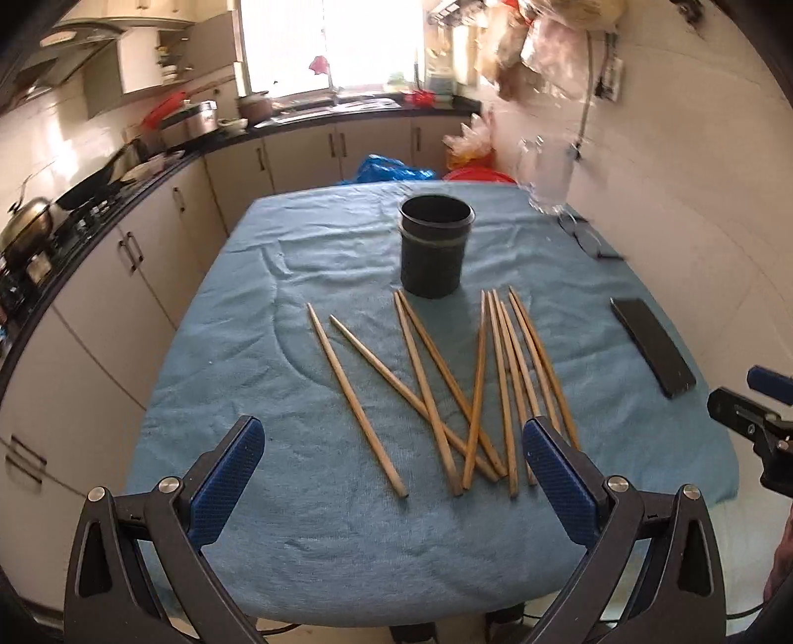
Query: Compared to 16 cm, is the black cup at pixel (427, 213) wider? Reply YES or NO.
Result: NO
Query: What is the true 3D distance from the black cup at pixel (427, 213) to the long wooden chopstick at pixel (356, 407)? Answer in cm.
Result: 23.2 cm
